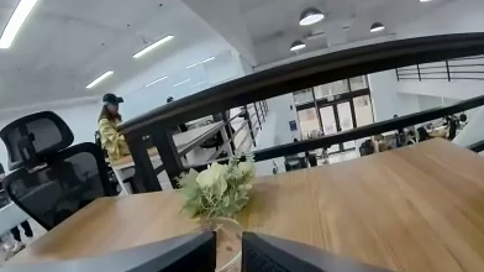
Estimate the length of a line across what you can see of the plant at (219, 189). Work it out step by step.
Physical span ≈ 15.4 cm
Endpoints: (185, 198), (252, 182)
Span in pixels = √((252 - 185)² + (198 - 182)²) = 69 px
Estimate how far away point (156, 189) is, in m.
0.76
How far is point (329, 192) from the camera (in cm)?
33.0
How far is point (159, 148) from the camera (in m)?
0.67
